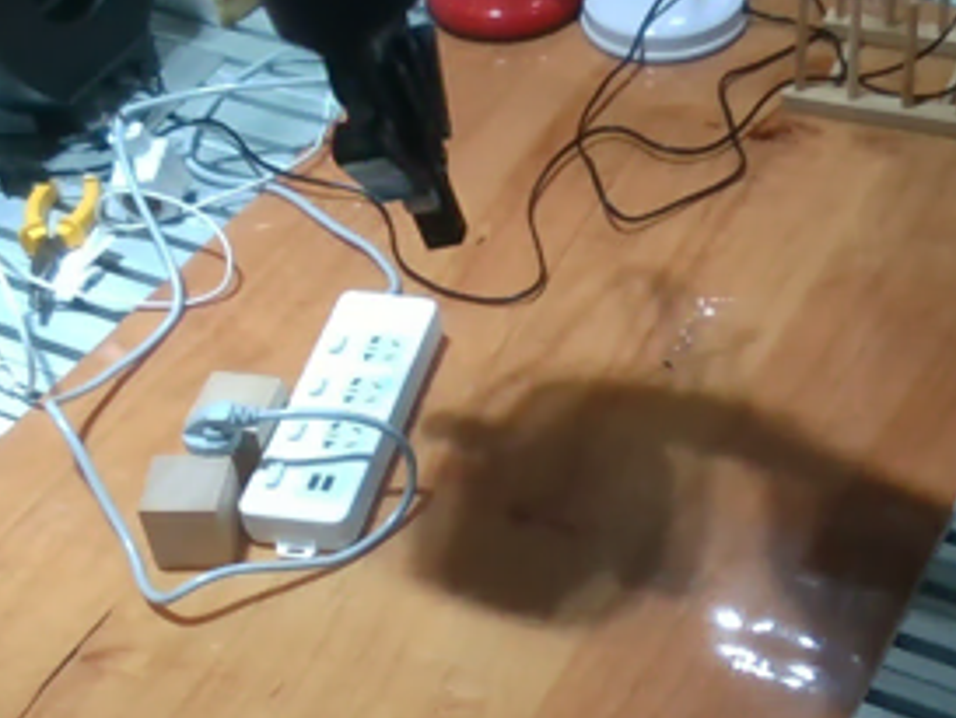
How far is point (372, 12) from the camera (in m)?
0.73
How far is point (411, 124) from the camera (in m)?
0.78
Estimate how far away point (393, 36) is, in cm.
78.2
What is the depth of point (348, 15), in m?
0.73
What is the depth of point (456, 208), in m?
0.84
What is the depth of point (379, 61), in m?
0.76
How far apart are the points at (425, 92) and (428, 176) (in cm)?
4.1
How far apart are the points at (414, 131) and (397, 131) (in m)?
0.01
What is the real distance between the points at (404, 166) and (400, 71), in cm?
4.4
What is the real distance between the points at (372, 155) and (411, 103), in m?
0.04
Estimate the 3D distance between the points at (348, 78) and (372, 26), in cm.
2.8
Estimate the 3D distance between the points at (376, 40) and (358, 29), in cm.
2.6
